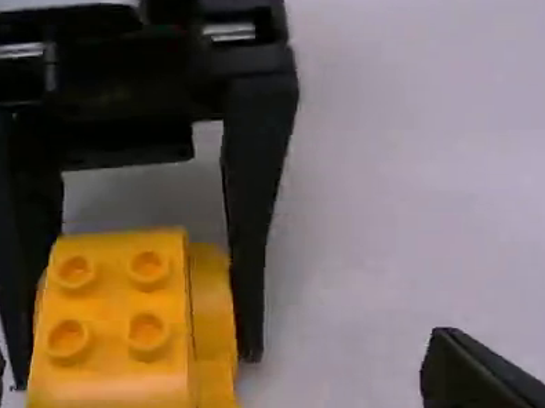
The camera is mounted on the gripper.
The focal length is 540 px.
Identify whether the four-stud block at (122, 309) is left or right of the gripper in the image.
left
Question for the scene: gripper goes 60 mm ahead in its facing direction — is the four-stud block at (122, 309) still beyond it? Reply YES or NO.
NO
